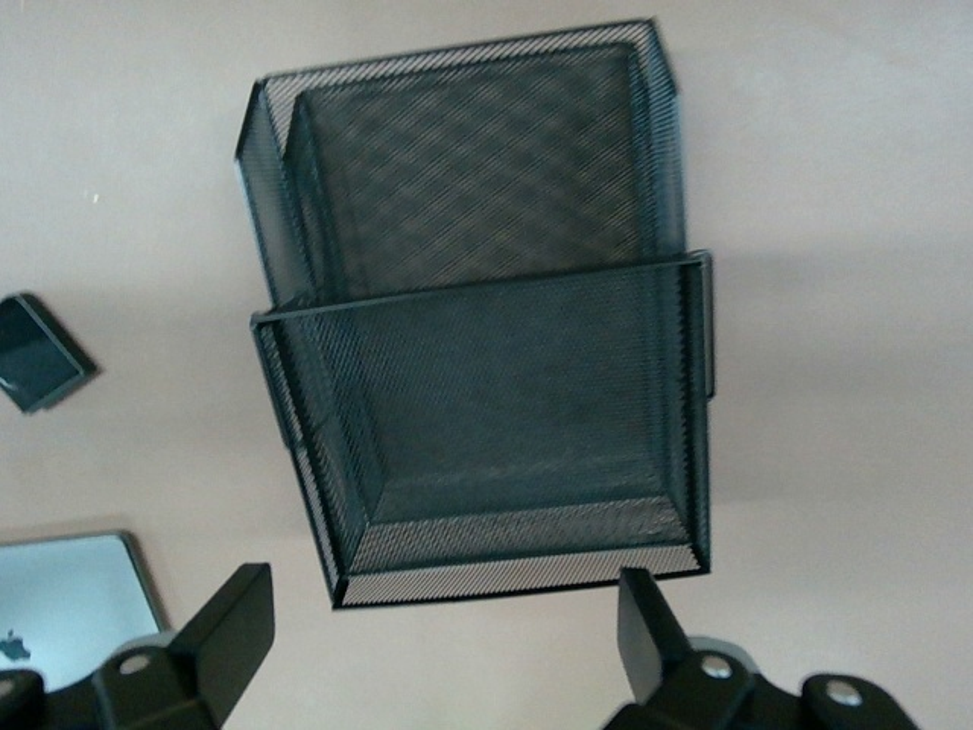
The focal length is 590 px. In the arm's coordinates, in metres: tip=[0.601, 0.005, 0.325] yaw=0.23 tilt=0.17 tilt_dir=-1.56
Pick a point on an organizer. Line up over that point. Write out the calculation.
Organizer: at (484, 338)
Going straight down, the gripper lands at: (487, 329)
Error right in the picture ~ -0.004 m
Error up in the picture ~ -0.007 m
Picture right, in the arm's axes = (cos(yaw), sin(yaw)) = (cos(0.23), sin(0.23)) = (0.974, 0.228)
Picture up, in the arm's axes = (-sin(yaw), cos(yaw)) = (-0.228, 0.974)
Move = error right * picture right + error up * picture up = -0.004 * (0.974, 0.228) + (-0.007) * (-0.228, 0.974) = (-0.002, -0.008) m
Target = tip + move = (0.601, 0.005) + (-0.002, -0.008) = (0.599, -0.003) m
Distance to move = sqrt((-0.002)**2 + (-0.008)**2) = 0.008 m
Lined up already (within 0.02 m)? 0.008 < 0.02, so yes
